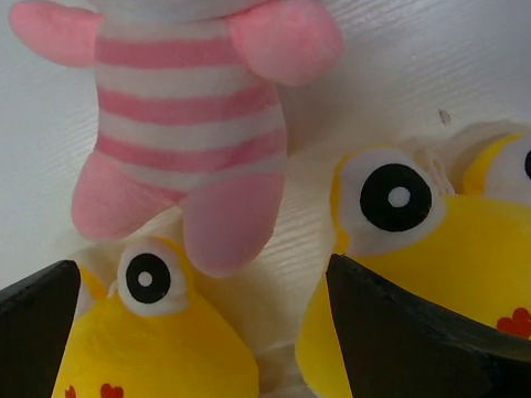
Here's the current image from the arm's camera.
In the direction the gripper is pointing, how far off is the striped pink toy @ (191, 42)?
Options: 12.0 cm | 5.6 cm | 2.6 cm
5.6 cm
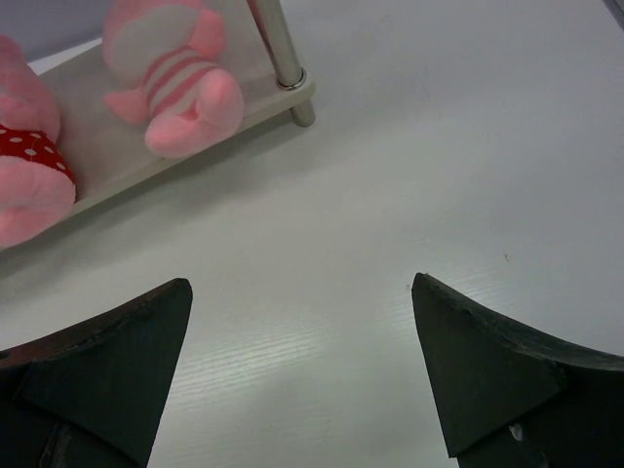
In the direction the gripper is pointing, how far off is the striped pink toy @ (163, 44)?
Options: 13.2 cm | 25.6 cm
25.6 cm
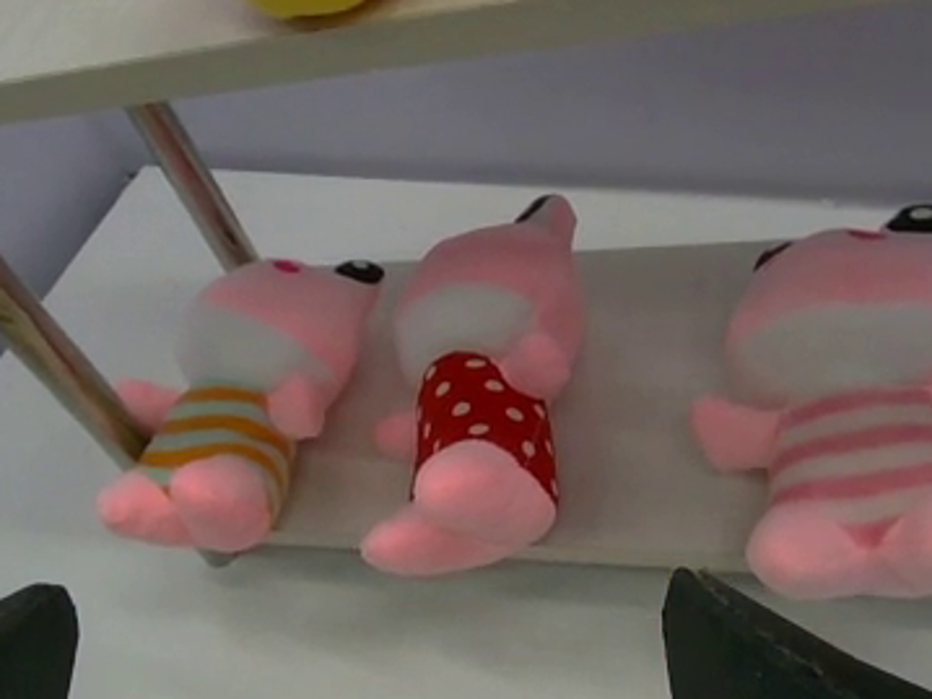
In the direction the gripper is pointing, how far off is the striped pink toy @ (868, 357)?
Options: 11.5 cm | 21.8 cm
21.8 cm
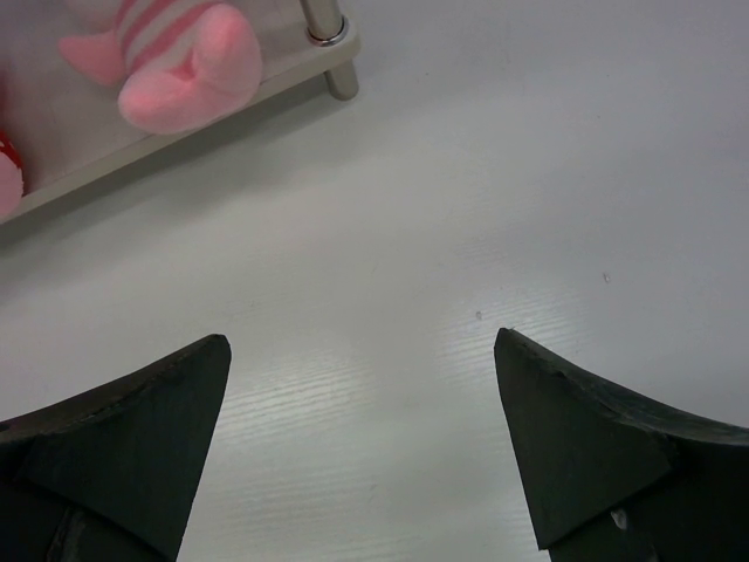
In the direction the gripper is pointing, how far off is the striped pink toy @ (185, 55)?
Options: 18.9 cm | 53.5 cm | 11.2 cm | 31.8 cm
18.9 cm
